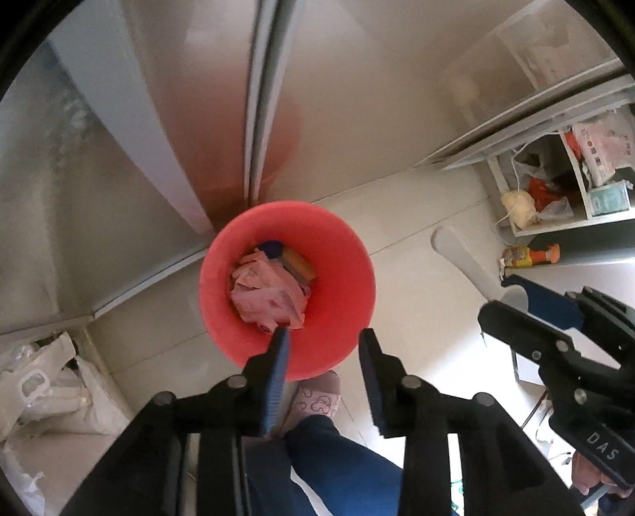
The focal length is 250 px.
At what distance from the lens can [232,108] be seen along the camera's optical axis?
0.108 meters

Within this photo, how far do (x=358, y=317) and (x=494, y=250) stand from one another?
664 mm

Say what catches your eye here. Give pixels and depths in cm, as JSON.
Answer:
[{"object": "orange bottle", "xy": [532, 256], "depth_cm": 60.5}, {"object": "red bin", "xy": [343, 280], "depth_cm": 35.8}]

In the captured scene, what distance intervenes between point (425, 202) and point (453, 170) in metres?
0.193

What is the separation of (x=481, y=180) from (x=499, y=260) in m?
0.281

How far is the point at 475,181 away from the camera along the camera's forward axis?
0.696 meters

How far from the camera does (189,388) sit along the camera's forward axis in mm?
421

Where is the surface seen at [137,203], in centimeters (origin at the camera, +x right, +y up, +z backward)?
(-12.5, 4.0, -13.9)

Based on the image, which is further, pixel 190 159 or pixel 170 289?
pixel 170 289

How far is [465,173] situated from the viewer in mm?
683

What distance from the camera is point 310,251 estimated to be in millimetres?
417

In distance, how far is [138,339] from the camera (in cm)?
39.8

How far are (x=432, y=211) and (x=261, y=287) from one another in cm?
48.8

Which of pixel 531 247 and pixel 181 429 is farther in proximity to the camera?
pixel 531 247

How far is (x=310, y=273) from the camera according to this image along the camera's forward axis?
17.33 inches

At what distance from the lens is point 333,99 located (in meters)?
0.143

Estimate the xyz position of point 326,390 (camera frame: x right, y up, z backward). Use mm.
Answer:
(18, -273, -470)

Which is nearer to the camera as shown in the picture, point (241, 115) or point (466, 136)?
point (241, 115)
